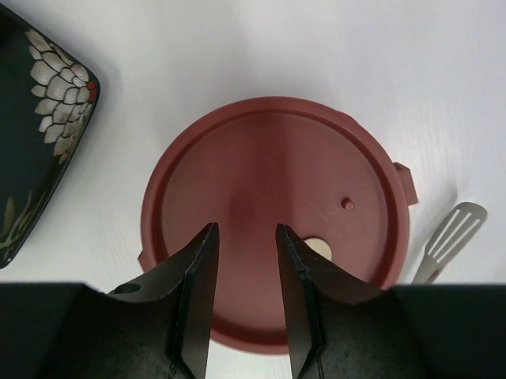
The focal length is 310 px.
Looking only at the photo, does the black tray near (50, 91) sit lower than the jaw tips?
no

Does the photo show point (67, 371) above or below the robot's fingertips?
below

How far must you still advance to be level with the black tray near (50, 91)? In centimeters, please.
13.5cm

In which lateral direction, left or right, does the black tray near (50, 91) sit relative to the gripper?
left

